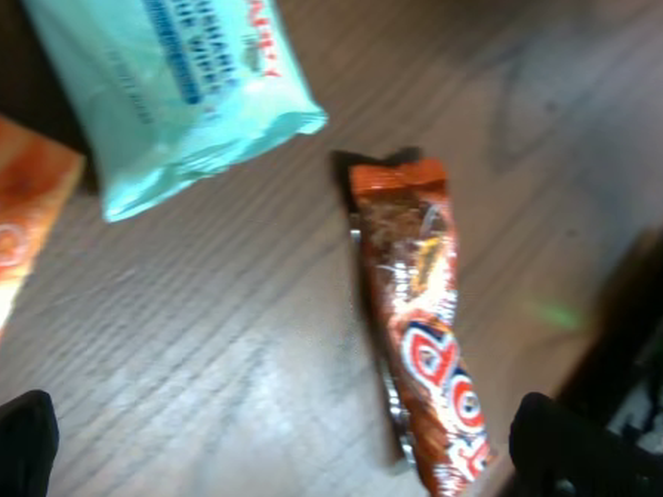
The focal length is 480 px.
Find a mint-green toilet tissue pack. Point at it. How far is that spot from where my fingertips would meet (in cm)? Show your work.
Where the fingertips would meet: at (275, 419), depth ≈ 9.5 cm
Mint-green toilet tissue pack: at (169, 51), depth ≈ 13.8 cm
Forward = object depth − fingertip depth = 13.8 − 9.5 = 4.3 cm
Right of the fingertips ≈ -3.1 cm
Down from the fingertips ≈ -9.1 cm
Distance = √(forward² + right² + down²) = √(4.3² + (-3.1)² + (-9.1)²) = 10.5 cm
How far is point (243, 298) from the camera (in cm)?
19.5
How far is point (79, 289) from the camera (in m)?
0.165
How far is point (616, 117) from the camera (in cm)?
29.1
